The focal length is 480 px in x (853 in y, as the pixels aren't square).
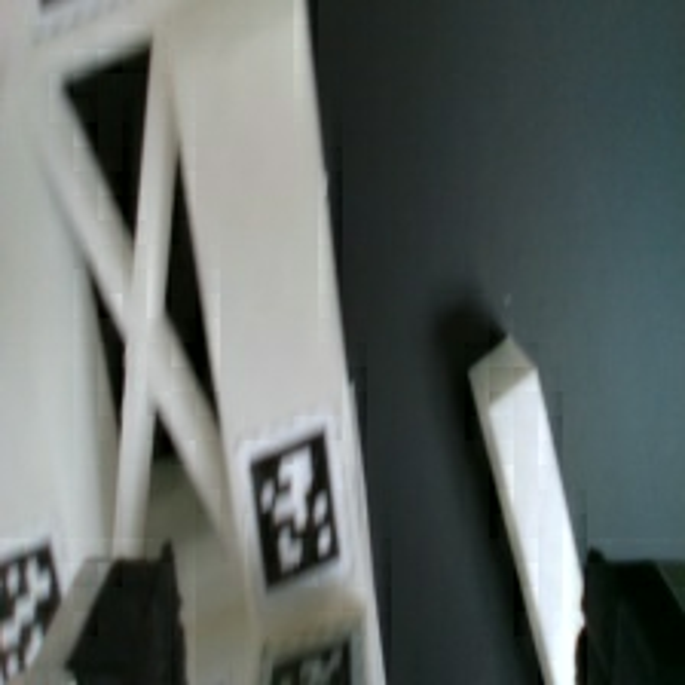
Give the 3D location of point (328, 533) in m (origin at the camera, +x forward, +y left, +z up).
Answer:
(0.123, 0.005, -0.028)

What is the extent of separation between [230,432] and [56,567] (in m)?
0.05

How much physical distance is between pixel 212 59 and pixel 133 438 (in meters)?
0.06

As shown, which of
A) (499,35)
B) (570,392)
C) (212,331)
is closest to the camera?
(212,331)

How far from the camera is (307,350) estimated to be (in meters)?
0.12

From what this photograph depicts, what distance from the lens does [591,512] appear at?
23.7cm

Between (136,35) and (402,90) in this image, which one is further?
(402,90)

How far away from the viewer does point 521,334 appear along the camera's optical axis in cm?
22.3

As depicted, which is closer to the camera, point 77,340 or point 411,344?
point 77,340

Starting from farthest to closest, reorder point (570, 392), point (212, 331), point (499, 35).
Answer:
point (570, 392)
point (499, 35)
point (212, 331)

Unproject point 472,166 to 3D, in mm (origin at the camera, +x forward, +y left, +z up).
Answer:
(212, -55, 42)

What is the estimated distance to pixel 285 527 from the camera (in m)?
0.12

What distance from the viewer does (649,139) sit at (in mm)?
214

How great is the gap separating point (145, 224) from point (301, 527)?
5.7cm

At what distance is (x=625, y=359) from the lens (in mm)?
227

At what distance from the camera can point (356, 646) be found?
0.388 ft

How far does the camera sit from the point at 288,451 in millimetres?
120

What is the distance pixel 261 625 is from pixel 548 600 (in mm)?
137

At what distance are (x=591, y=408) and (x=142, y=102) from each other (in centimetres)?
21.6

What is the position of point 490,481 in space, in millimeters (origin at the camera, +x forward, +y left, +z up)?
(232, -69, -39)

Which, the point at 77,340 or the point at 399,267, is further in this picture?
the point at 399,267

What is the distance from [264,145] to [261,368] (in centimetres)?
3.0

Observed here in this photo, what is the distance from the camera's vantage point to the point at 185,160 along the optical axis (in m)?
0.11
